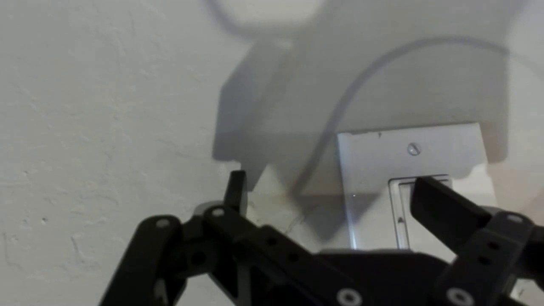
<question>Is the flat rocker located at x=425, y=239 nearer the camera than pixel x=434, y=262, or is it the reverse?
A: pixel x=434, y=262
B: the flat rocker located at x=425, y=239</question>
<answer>A: pixel x=434, y=262</answer>
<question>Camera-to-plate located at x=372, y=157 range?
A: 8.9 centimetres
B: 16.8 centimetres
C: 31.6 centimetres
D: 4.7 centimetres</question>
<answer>B: 16.8 centimetres</answer>
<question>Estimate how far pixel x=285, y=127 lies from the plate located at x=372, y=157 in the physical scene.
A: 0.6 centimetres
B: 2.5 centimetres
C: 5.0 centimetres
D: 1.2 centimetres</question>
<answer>C: 5.0 centimetres</answer>
